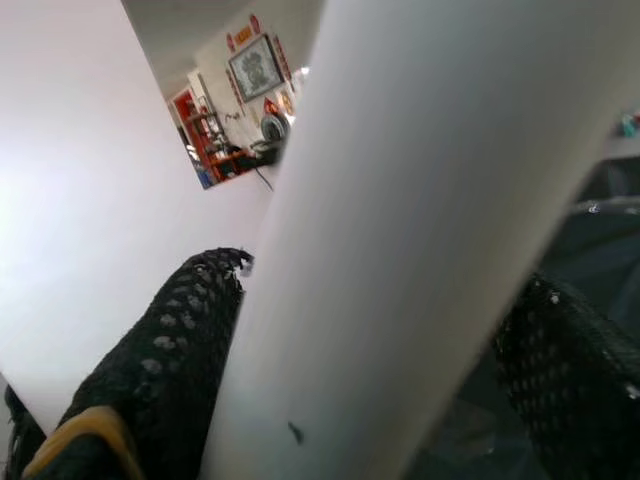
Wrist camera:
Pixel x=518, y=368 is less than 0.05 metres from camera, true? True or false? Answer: false
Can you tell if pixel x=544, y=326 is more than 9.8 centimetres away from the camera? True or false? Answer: false
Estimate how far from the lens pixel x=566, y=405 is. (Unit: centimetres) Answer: Depth: 6 centimetres.
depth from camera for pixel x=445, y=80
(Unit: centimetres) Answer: Looks like 5 centimetres.
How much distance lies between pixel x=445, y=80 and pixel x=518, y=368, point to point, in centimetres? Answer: My estimate is 5 centimetres.
